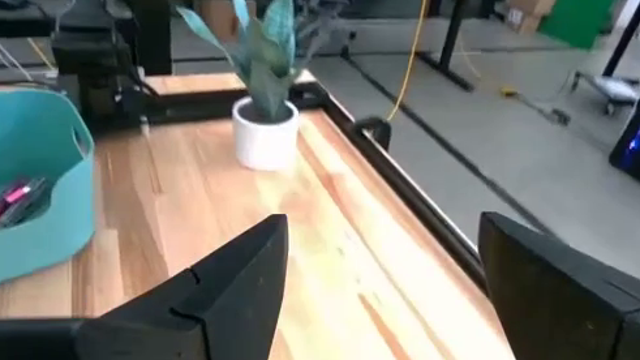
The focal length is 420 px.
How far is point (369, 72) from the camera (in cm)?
312.8
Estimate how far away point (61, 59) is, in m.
0.553
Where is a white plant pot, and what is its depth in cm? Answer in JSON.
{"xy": [266, 141], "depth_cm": 58.9}
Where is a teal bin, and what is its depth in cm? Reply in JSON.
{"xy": [8, 136], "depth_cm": 47.3}
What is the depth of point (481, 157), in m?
2.403
